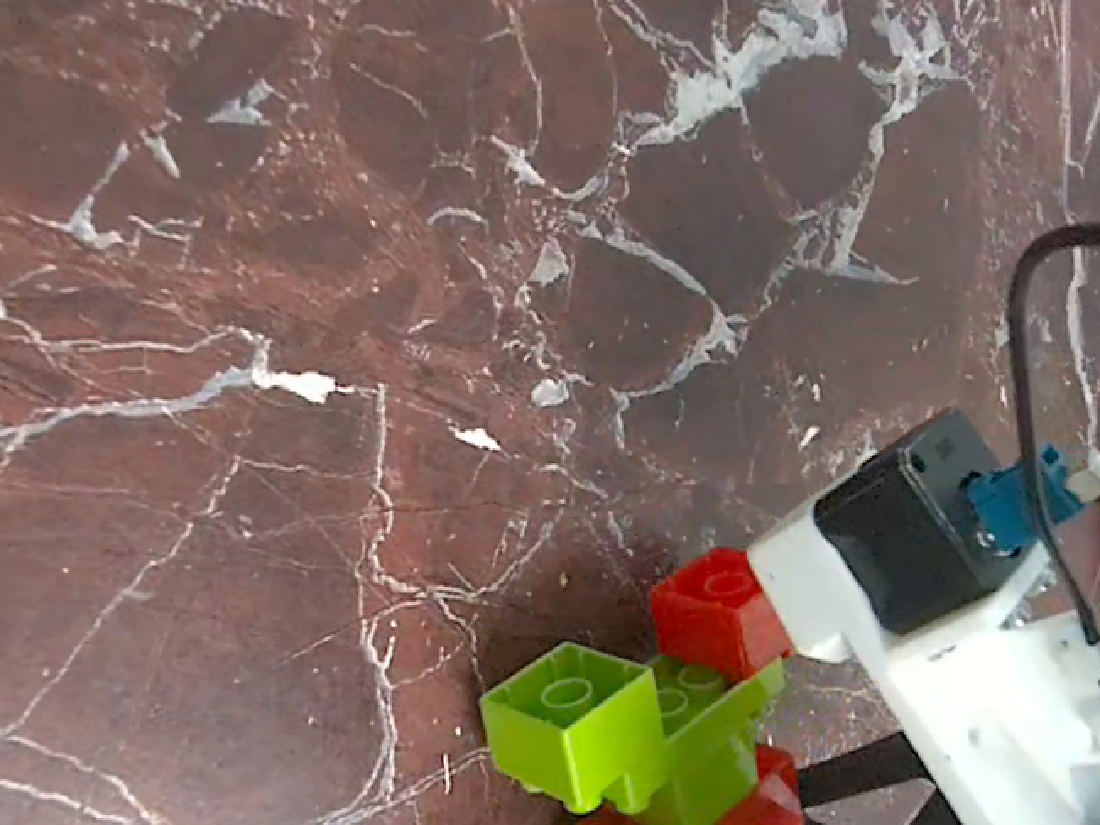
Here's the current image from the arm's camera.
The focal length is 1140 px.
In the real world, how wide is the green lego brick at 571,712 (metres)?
0.043
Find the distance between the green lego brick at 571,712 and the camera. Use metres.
0.273
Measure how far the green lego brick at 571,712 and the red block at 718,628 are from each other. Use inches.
2.2
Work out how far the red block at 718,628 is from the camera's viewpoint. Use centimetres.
30.7
